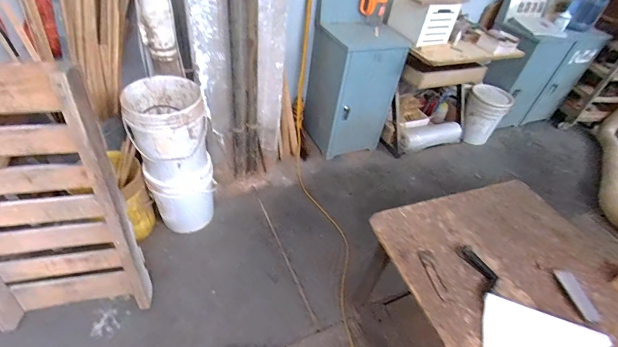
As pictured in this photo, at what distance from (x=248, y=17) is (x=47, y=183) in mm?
919

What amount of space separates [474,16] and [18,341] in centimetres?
281.7

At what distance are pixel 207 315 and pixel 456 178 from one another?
1.707m

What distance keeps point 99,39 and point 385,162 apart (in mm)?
1647

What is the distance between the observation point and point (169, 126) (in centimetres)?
119.4

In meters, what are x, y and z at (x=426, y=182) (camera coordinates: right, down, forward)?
(0.749, 0.060, 2.100)

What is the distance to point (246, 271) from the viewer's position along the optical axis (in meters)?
1.544

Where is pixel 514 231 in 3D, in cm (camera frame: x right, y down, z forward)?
(70.2, 19.9, 112.1)

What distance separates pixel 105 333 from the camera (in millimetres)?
1334

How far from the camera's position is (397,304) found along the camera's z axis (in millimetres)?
1497

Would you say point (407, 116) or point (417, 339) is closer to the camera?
point (417, 339)

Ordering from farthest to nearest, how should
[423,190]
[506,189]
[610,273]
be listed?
[423,190], [506,189], [610,273]

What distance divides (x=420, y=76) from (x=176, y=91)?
1.426 m

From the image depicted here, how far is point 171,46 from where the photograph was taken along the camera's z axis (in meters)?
1.328

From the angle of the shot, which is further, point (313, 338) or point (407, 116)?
point (407, 116)

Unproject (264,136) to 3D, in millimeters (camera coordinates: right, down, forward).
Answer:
(-243, -206, 1809)

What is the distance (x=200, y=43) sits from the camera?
53.65 inches

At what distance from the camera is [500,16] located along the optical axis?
86.06 inches

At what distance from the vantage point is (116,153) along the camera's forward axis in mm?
1513

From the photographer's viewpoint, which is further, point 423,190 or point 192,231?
point 423,190

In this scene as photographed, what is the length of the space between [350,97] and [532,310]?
1331 millimetres

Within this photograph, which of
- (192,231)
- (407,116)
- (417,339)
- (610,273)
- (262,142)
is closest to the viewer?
(610,273)

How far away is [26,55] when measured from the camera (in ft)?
4.248
